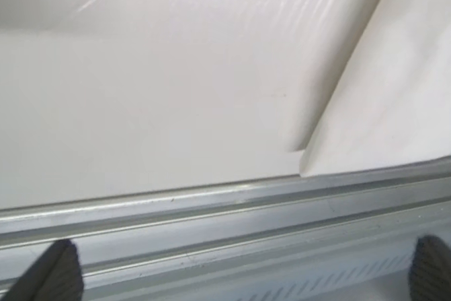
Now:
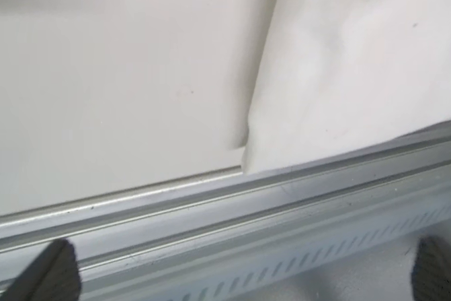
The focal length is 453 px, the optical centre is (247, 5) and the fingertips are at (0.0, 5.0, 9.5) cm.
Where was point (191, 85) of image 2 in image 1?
[280, 82]
